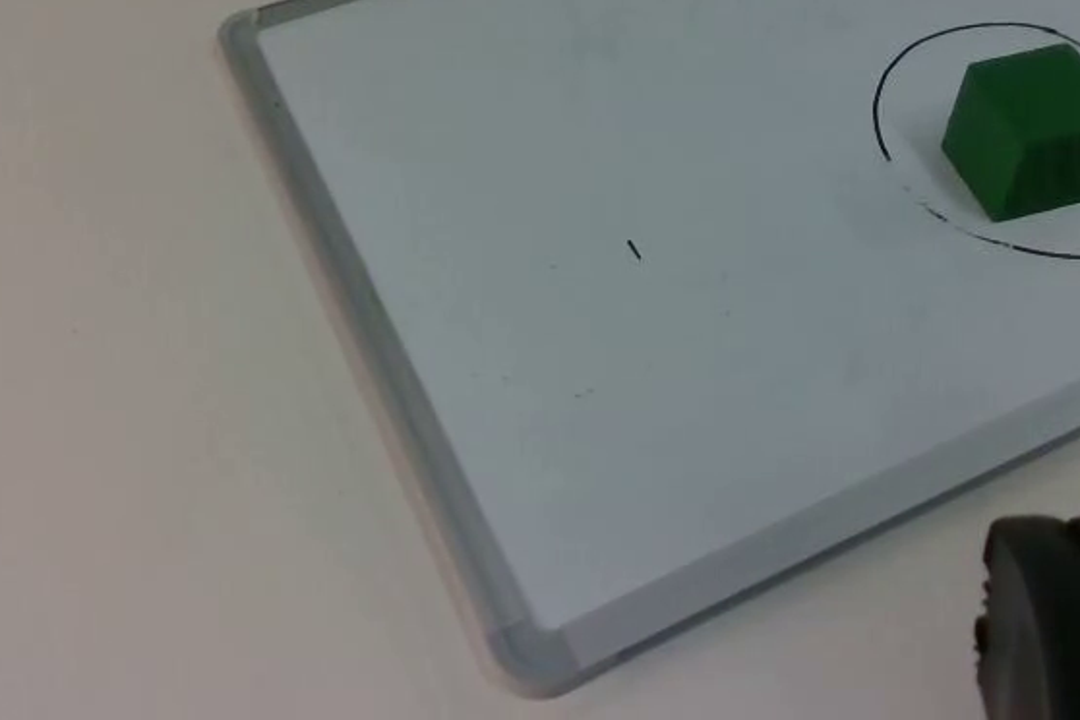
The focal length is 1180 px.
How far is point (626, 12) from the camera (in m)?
0.615
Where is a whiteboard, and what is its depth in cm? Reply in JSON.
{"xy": [691, 312], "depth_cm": 48.5}
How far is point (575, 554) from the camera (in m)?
0.417
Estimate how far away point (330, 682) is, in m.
0.391
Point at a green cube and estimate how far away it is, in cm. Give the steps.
Pixel: (1036, 134)
Edges: (1018, 54), (1055, 207)
Size in pixels = sqrt((1055 - 1018)^2 + (207 - 54)^2) = 157 px
Actual size ≈ 6.7 cm
Distance = focal length * actual size / size in pixels = 1180 * 6.7 / 157 = 50.4 cm
